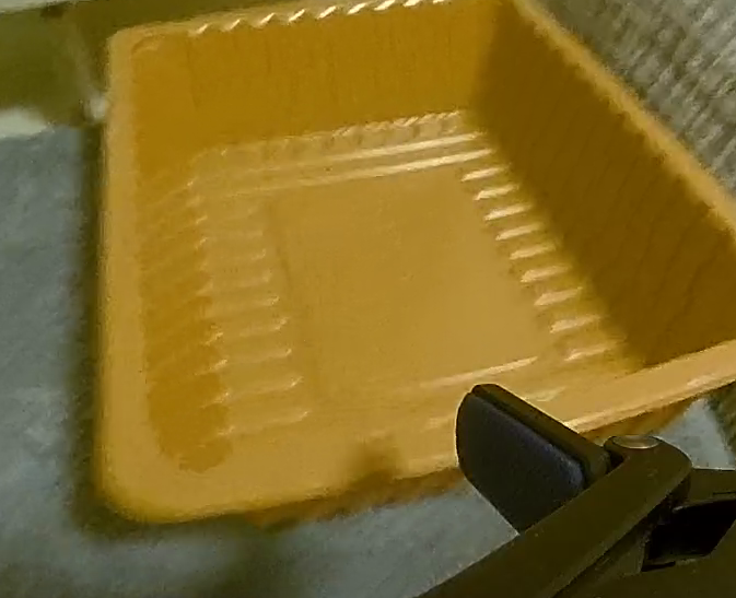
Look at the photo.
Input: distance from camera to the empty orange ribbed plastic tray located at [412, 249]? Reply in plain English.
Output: About 14.0 in.
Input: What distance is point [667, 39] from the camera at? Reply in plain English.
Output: Somewhere near 12.5 in.
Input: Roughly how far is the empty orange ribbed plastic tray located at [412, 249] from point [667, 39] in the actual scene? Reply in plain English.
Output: Somewhere around 5.7 in.
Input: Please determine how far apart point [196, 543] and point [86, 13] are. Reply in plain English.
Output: roughly 11.2 in
